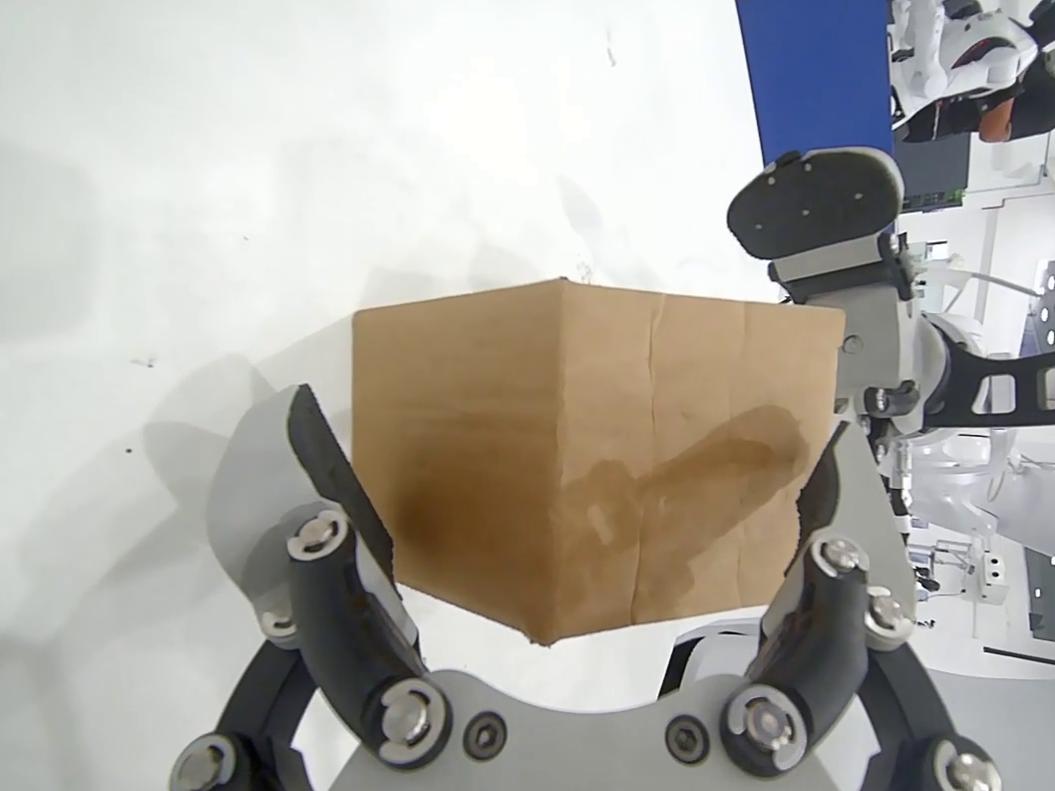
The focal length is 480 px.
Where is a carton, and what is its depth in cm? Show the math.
Position in the image: (577, 457)
Edge pixels: (564, 639), (602, 287)
Size in pixels = √((602 − 564)² + (639 − 287)²) = 354 px
Actual size ≈ 7.7 cm
Depth = focal length × actual size / size in pixels = 480 × 7.7 / 354 = 10.4 cm
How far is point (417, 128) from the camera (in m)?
0.164
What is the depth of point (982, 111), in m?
1.922
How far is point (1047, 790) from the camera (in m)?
0.317
